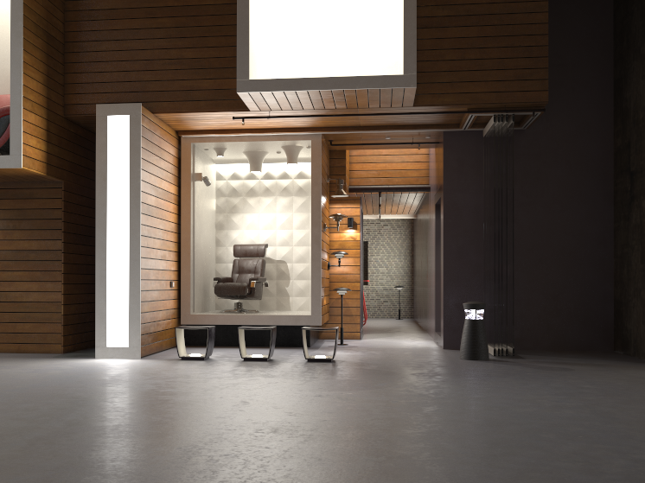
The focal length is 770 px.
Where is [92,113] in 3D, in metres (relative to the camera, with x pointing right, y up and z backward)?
(-2.94, 1.64, -9.76)

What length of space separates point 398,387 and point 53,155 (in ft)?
17.8

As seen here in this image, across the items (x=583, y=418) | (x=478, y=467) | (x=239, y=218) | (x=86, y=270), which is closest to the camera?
(x=478, y=467)

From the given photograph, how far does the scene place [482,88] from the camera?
30.9 ft

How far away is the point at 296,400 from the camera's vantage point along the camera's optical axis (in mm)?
5919

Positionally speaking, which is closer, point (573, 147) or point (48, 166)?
point (48, 166)

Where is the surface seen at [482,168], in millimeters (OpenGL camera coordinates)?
(2206, 1008, -10761)

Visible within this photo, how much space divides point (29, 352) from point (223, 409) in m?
5.18

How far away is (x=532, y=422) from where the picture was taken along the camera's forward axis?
5.09m

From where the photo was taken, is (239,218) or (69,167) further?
(239,218)

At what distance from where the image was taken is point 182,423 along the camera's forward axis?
4.89 metres

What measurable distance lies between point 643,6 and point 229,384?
6.77m

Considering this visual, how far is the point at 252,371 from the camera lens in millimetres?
7876

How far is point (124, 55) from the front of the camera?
9.77 metres

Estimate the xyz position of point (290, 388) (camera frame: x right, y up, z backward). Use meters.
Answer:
(-0.27, -1.28, -6.60)

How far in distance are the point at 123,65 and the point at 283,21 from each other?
2237 millimetres

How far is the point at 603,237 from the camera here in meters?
10.6

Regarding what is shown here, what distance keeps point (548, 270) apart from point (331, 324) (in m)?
3.55

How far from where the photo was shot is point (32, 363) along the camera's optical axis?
848cm

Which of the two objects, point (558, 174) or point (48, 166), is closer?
point (48, 166)

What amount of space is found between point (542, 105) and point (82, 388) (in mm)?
6318

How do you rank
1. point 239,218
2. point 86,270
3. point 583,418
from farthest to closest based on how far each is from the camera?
point 239,218, point 86,270, point 583,418

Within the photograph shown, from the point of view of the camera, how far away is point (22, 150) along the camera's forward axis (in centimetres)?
860
